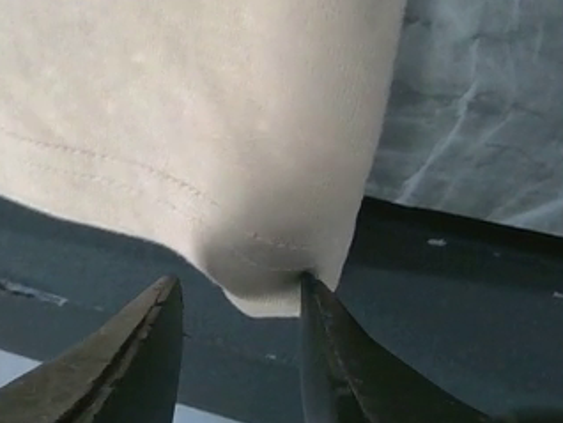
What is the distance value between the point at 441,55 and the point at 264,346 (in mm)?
107

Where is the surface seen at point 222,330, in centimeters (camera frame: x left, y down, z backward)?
(1.7, 3.3, -19.4)

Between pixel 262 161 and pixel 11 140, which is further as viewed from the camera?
pixel 11 140

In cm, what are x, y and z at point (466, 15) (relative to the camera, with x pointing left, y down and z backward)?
(-2.8, -2.9, -10.5)

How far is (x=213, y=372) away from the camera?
0.22 metres

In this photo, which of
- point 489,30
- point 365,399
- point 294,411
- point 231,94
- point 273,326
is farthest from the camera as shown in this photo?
point 294,411

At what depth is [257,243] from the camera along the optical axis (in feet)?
0.47

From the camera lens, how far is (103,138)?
0.15m

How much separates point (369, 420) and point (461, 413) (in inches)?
0.48

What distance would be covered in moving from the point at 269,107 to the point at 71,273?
0.10m

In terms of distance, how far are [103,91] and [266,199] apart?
0.04 m

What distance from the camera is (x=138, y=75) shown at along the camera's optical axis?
0.434ft

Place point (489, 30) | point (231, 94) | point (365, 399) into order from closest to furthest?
1. point (365, 399)
2. point (489, 30)
3. point (231, 94)

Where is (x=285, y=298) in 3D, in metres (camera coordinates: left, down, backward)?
(-0.001, 0.019, -0.154)

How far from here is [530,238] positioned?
0.14 metres

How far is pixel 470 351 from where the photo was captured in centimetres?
16.7

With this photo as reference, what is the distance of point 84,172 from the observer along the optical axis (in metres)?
0.15

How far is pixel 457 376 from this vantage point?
0.18 meters

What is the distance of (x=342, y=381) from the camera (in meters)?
0.09

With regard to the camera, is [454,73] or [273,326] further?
[273,326]

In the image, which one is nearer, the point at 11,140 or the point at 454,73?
the point at 454,73

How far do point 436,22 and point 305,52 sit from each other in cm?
2.1

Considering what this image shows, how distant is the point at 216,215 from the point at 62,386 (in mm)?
63
